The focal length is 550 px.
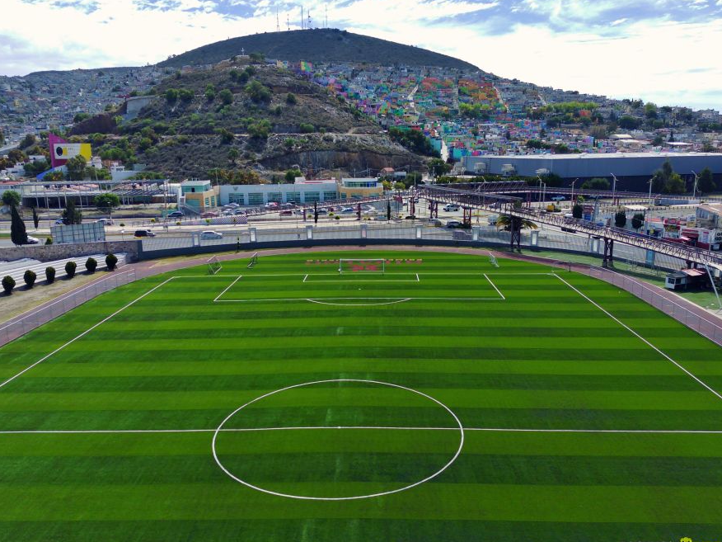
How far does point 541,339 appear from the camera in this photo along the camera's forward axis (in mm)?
40472

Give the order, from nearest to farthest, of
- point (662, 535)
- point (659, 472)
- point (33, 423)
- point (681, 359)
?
1. point (662, 535)
2. point (659, 472)
3. point (33, 423)
4. point (681, 359)

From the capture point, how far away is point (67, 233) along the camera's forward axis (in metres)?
70.8

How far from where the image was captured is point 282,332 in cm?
4275

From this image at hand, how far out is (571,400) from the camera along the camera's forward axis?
31.1 metres

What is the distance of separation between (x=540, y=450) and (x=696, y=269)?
4065 centimetres

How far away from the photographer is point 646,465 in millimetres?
24890

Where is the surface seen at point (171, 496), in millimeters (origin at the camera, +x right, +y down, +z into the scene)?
(-8054, 9590, 23200)

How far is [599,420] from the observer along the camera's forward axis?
94.8ft

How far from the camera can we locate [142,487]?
23.8 m

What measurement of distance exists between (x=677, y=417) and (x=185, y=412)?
88.1 feet

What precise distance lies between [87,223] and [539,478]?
67029 mm

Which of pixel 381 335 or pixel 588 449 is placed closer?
pixel 588 449

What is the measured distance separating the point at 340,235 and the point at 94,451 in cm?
5511

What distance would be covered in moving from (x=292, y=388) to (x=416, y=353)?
9630 millimetres

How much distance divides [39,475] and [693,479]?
29315 millimetres

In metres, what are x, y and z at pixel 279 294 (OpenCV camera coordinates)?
(-7.94, 2.28, 53.46)

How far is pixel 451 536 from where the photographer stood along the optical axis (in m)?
20.7

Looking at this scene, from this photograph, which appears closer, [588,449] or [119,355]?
[588,449]

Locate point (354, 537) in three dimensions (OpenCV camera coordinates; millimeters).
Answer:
(-236, 10170, 20714)

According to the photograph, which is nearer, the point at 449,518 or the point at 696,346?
the point at 449,518

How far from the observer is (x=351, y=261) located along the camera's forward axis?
6760 centimetres

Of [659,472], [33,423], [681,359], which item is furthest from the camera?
[681,359]
